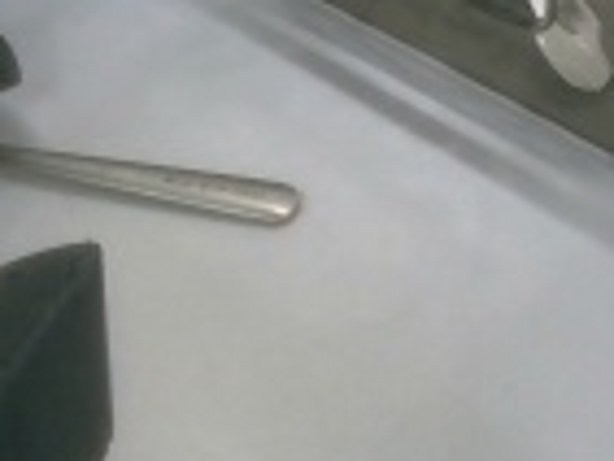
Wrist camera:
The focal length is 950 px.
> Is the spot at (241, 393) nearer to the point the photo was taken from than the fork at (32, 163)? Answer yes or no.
yes
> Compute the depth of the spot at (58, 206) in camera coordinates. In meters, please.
~0.265m
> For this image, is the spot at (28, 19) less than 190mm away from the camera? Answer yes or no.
no
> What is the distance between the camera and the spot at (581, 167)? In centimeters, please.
~24.3cm
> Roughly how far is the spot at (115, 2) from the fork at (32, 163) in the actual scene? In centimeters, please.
~7.4cm
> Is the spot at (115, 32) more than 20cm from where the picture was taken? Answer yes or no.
yes
